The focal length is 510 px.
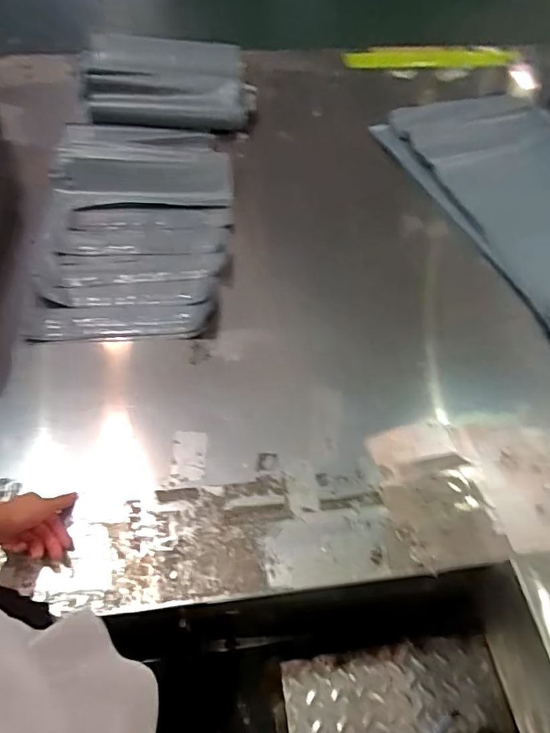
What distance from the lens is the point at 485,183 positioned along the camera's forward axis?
1.243 metres

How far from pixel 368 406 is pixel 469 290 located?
52.6 cm

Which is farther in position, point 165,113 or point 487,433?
point 165,113

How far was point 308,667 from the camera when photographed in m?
0.879

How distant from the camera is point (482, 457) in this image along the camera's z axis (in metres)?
0.790

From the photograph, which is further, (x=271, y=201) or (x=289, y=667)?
(x=271, y=201)

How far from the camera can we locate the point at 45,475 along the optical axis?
2.405 feet

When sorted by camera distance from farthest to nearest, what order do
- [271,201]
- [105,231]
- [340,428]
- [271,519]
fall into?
1. [271,201]
2. [105,231]
3. [340,428]
4. [271,519]

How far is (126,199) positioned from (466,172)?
79.7 centimetres

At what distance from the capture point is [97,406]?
0.800 meters

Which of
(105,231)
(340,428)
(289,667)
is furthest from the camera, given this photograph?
(105,231)

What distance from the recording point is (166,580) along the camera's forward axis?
662mm

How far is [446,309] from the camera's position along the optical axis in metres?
1.230

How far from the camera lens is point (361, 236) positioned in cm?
113.5

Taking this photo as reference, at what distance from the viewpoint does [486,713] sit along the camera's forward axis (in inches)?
33.38

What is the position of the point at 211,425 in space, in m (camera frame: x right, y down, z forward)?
(-0.098, 0.091, 0.787)

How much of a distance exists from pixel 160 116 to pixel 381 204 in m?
0.551

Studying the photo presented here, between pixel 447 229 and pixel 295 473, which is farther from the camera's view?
pixel 447 229

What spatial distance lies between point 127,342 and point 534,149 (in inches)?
41.30

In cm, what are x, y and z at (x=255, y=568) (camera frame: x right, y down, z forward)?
(-2.5, 26.6, 67.4)

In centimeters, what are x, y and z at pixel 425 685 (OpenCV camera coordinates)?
(25.4, 53.7, 86.1)

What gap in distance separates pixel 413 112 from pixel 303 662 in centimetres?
123.9

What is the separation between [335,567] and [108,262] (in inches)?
26.24
